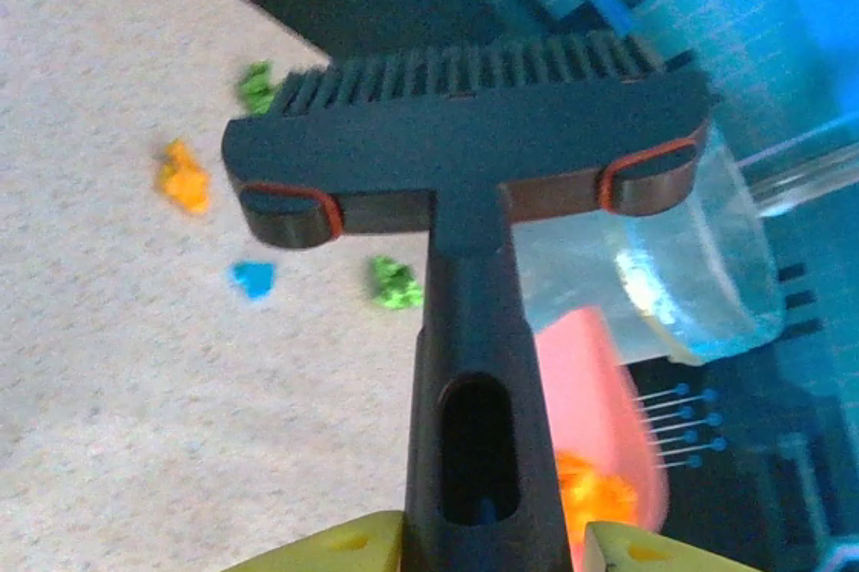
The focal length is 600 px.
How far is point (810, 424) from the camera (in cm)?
79.1
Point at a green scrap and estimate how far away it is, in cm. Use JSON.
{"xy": [396, 287], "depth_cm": 56.4}
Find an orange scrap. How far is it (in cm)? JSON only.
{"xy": [181, 180], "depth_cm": 43.6}
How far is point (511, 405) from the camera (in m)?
0.098
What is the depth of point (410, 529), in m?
0.086
